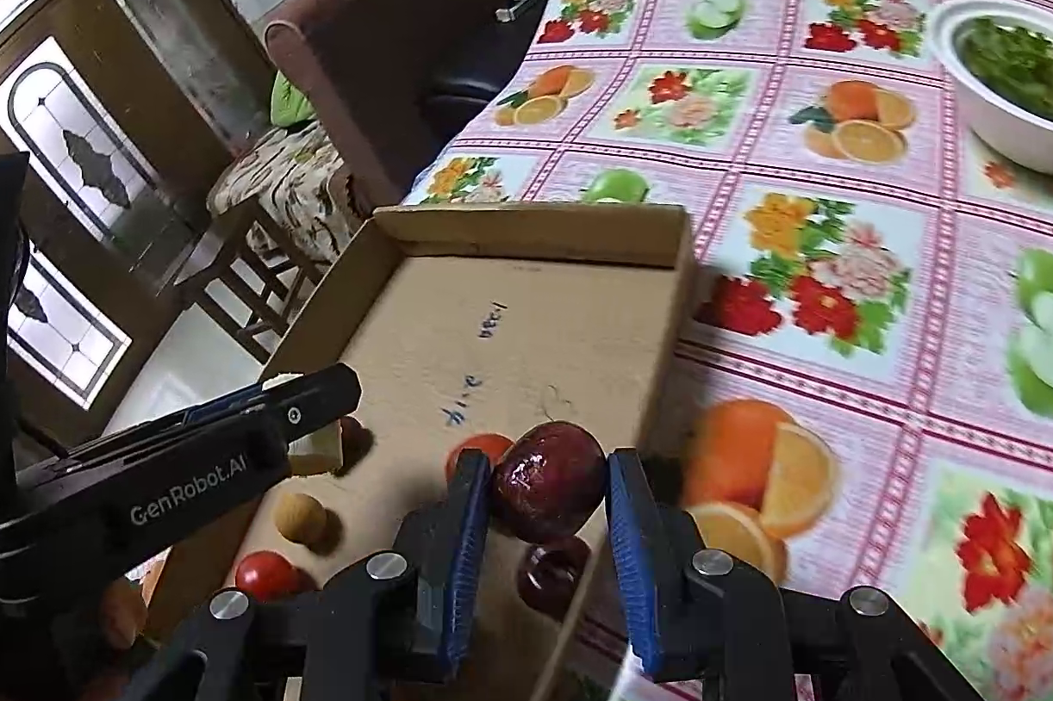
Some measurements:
1. open gripper how much for the dark red round fruit at (551, 480)? Tell me briefly.
About 2.3 cm.
2. From where this photo was taken, how far away is the green fruit at (618, 184)? Tell me briefly.
30.6 cm.
3. Camera-wise, the dark red round fruit at (551, 480) or the red tomato at (264, 573), which is closer? Tell me briefly.
Going with the dark red round fruit.
